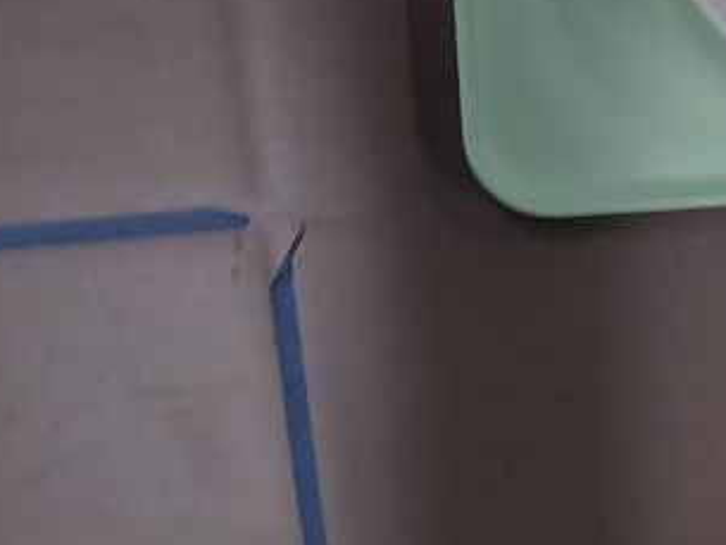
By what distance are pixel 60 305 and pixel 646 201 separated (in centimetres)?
23.9

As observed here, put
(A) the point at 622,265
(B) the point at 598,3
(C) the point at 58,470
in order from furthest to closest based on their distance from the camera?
1. (C) the point at 58,470
2. (A) the point at 622,265
3. (B) the point at 598,3

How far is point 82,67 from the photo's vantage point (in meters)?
0.43

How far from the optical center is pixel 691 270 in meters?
0.45

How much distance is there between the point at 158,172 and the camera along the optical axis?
1.455ft

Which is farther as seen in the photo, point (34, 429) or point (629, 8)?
point (34, 429)

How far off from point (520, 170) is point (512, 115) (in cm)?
2.2

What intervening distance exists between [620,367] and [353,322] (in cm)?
11.4

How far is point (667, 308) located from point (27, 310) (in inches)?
10.32

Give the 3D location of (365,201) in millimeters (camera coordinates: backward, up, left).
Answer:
(-445, 28, -1)

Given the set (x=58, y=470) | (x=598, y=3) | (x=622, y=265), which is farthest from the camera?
(x=58, y=470)

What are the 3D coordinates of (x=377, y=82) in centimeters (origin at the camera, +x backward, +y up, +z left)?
(-43.0, 7.3, -0.6)

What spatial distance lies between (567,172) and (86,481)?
24.2cm

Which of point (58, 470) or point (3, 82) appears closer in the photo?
point (3, 82)

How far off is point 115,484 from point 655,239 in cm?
25.1

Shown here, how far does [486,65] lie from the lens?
42.6 cm

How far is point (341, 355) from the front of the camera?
465 millimetres

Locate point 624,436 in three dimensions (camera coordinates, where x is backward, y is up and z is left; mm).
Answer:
(-473, -71, -113)

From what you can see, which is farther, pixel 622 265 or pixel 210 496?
pixel 210 496

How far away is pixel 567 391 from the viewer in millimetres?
467

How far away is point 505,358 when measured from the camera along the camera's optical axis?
0.46 m

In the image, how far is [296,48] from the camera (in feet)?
1.40

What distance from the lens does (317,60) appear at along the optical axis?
428 millimetres
